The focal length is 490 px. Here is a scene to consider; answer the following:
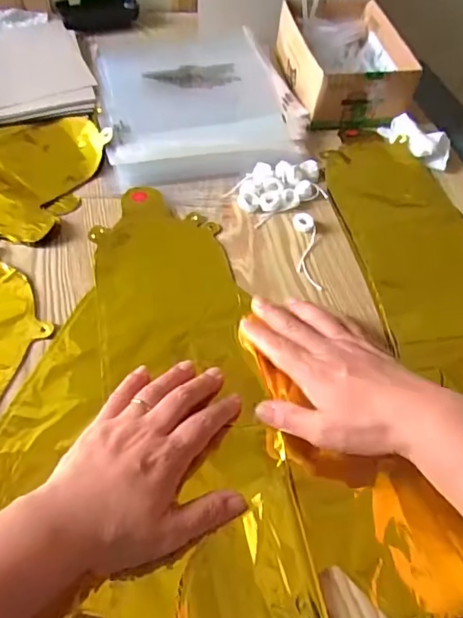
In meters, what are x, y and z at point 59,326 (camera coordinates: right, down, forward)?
(-0.143, 0.015, 0.411)

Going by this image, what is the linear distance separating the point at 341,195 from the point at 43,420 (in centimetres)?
37.0

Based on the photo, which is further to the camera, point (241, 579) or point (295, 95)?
point (295, 95)

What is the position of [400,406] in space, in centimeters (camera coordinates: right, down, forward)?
(11.0, 6.3, 32.1)

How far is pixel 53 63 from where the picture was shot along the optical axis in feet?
2.062

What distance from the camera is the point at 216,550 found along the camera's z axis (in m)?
0.313

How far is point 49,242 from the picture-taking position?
1.531 ft

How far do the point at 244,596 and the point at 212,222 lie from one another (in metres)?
0.327

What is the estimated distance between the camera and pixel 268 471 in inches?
13.88

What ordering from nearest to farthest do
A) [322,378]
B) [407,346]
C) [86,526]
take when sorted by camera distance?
[86,526]
[322,378]
[407,346]

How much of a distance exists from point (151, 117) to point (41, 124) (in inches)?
5.03

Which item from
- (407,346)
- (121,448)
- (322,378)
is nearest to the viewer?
(121,448)

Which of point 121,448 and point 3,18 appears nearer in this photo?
point 121,448

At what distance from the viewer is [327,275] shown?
46.6 centimetres

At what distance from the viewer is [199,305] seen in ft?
1.427

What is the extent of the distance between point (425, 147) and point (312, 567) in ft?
1.517

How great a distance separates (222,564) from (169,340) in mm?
176

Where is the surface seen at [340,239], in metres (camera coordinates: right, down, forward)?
(0.109, -0.070, 0.497)

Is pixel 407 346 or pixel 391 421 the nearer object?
pixel 391 421

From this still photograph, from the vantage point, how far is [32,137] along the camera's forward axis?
21.90 inches

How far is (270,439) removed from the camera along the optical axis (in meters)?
0.367

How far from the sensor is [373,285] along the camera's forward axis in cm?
46.4

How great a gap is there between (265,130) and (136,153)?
152 mm
